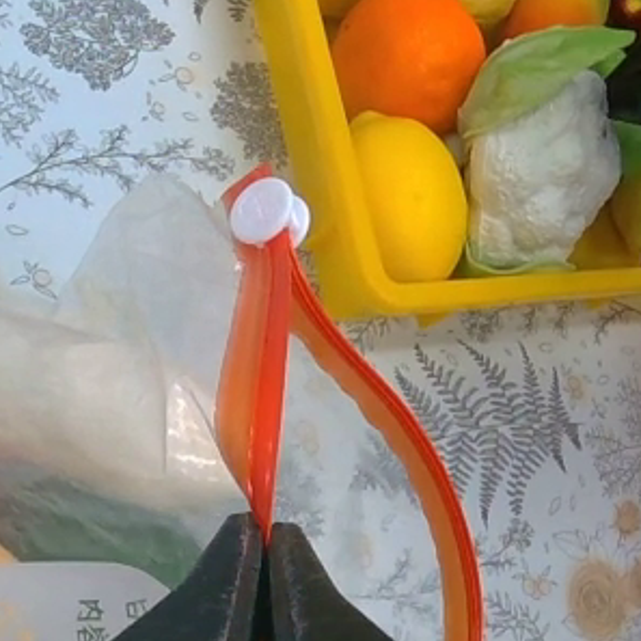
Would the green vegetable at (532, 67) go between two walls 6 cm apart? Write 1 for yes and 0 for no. 1
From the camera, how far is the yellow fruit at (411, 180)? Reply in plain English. The yellow fruit at (411, 180) lies at roughly 38.5 cm from the camera.
